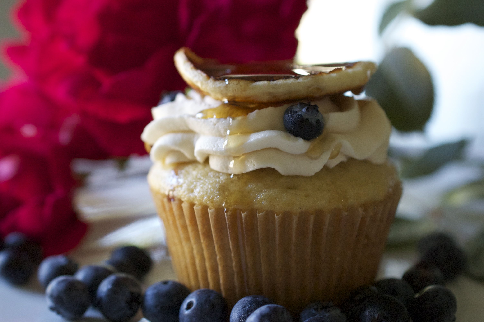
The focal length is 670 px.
<question>How far off is the swirl of frosting at column 265, row 137 from the surface at column 191, row 241?</question>
<answer>41 millimeters.</answer>
<question>Give me the range from the camera to the blueberry with dimple at column 322, row 312.</question>
<answer>172 millimeters.</answer>
<question>Is the blueberry at column 434, row 305 more than 280 millimeters from where the picture was taken? Yes or no?</question>
<answer>No.</answer>
<question>Distance, the blueberry with dimple at column 322, row 312 to the cupcake liner at column 276, row 250?</question>
<answer>22 millimeters.</answer>
<question>Figure out whether the surface at column 61, row 166 or the cupcake liner is nearer the camera.</question>
<answer>The cupcake liner.</answer>
<question>Let me know the depth of the cupcake.</question>
<answer>181 millimeters.</answer>
<question>Tell me: the swirl of frosting or the surface at column 218, row 44, which is nearer the camera?</question>
<answer>The swirl of frosting.</answer>
